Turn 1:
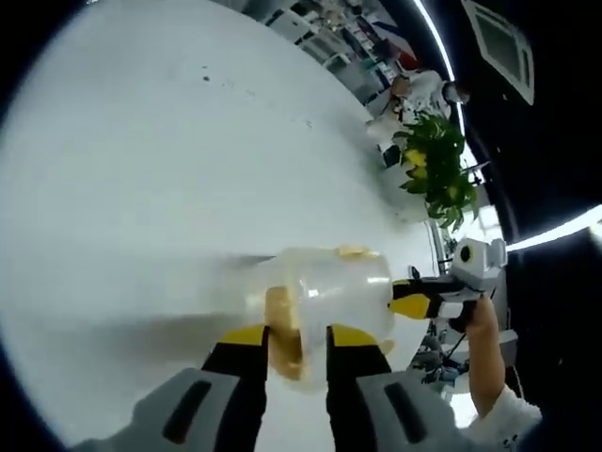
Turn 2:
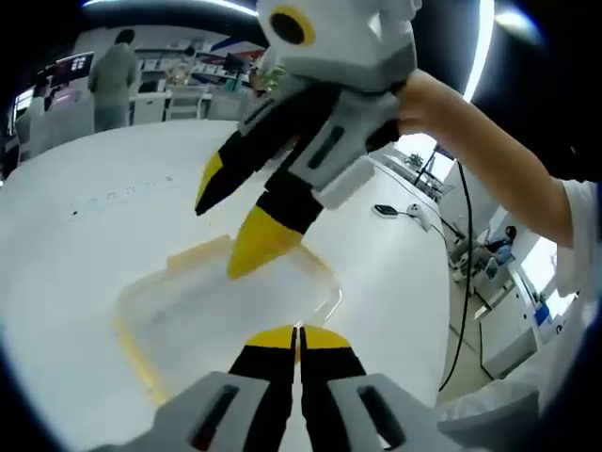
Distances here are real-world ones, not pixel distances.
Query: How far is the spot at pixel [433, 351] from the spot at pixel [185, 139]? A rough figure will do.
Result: Around 83 centimetres.
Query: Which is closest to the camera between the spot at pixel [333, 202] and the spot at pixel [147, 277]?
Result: The spot at pixel [333, 202].
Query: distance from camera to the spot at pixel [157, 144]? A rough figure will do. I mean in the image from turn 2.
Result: Around 44 centimetres.
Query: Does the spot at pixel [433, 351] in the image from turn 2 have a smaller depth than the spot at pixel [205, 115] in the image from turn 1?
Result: No.
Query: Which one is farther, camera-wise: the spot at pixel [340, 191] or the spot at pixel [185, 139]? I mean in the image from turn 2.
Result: The spot at pixel [185, 139].
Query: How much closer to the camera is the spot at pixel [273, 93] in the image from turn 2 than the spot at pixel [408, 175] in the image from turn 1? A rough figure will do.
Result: 34 centimetres.
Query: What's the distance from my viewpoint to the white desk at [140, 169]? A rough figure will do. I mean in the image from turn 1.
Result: Around 13 centimetres.
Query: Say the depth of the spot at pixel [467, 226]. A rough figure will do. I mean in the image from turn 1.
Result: Around 276 centimetres.
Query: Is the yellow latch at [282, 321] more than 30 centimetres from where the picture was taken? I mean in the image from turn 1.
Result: No.
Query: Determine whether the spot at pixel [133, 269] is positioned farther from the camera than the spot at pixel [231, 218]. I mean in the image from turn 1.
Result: No.
